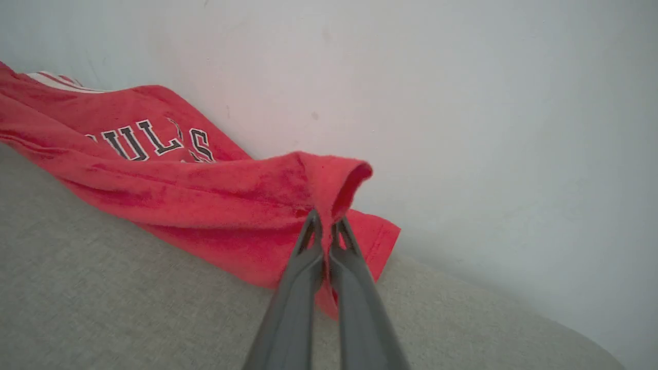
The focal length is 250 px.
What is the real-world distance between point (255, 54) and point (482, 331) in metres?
0.351

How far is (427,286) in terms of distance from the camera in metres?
0.188

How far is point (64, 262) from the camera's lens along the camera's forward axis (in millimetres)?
143

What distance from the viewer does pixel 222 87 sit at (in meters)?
0.339

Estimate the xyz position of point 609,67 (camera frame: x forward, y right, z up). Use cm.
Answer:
(19.7, 23.5, 11.4)

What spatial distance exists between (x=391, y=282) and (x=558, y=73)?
0.764ft

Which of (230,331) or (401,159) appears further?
(401,159)

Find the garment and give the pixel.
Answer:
[216, 196]

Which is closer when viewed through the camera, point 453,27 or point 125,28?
point 453,27

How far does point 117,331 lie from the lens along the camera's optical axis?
0.122 meters

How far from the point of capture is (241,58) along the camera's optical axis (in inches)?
12.09

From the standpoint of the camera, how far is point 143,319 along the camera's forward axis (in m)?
0.129

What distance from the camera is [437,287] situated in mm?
189

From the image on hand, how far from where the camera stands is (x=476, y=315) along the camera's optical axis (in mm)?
175

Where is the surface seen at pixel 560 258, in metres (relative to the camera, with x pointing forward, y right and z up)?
(0.310, 0.291, -0.068)

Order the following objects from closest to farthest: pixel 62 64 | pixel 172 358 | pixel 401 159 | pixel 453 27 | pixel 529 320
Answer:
pixel 172 358 < pixel 529 320 < pixel 453 27 < pixel 401 159 < pixel 62 64

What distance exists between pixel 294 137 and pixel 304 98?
0.056 m

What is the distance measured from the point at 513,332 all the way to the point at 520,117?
0.646 ft
